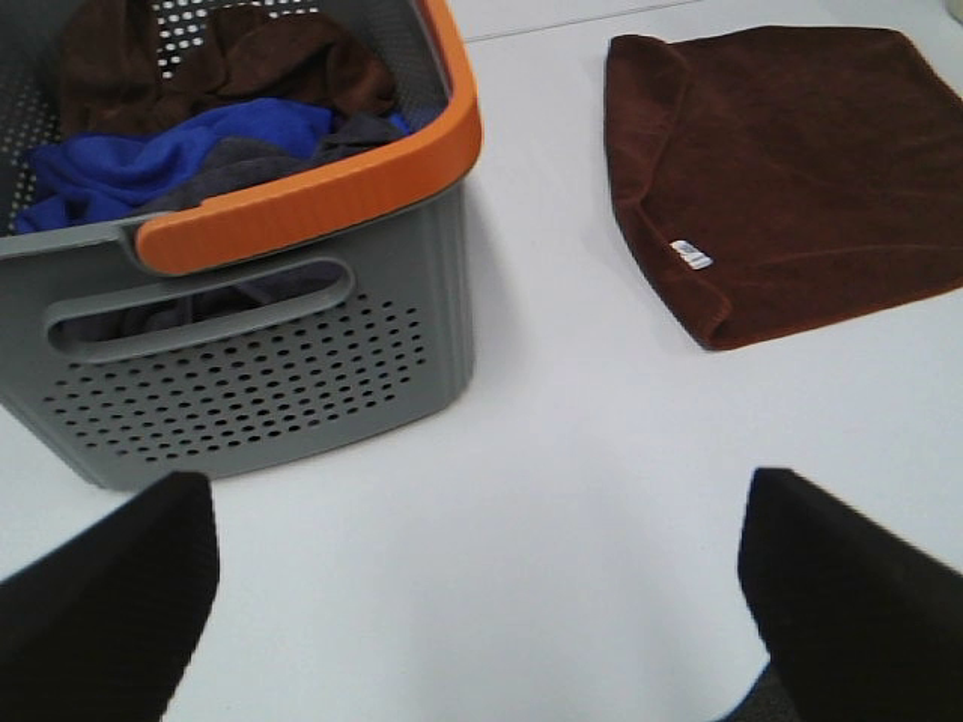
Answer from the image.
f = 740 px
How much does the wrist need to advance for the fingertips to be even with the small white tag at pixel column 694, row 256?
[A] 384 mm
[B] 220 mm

A

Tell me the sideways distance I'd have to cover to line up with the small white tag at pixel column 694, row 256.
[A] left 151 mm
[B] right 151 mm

B

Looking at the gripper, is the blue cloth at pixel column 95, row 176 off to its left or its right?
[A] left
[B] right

A

